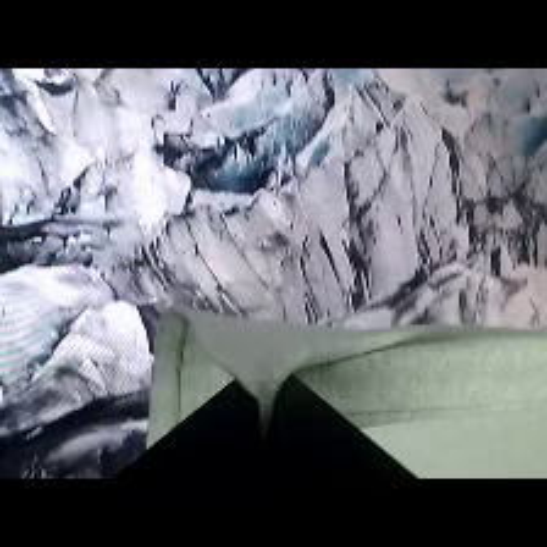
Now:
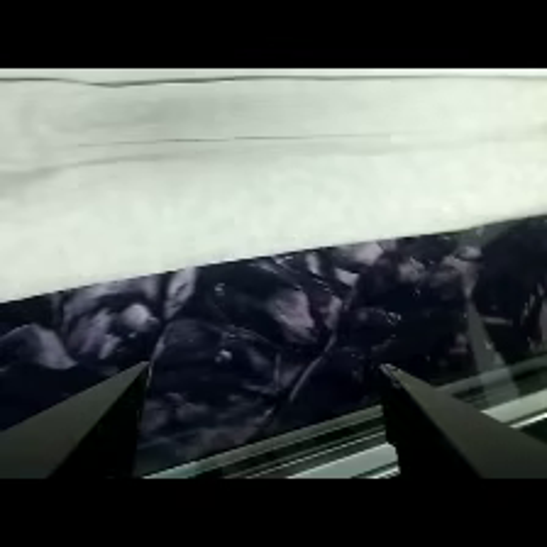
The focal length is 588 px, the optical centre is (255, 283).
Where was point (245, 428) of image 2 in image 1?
out of view
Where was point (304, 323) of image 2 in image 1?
out of view
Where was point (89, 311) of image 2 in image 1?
out of view
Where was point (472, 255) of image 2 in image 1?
out of view
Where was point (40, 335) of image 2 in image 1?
out of view
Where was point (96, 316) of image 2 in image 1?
out of view
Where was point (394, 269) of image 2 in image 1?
out of view
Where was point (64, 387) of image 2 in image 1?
out of view
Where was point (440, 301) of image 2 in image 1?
out of view
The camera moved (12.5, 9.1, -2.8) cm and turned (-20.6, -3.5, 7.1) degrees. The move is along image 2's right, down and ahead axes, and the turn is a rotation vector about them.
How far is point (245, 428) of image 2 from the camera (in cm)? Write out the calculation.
Match in image 1: out of view, so can't triangulate
Depth ≈ 48.1 cm
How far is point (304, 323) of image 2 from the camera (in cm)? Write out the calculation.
Match in image 1: out of view, so can't triangulate
Depth ≈ 47.6 cm
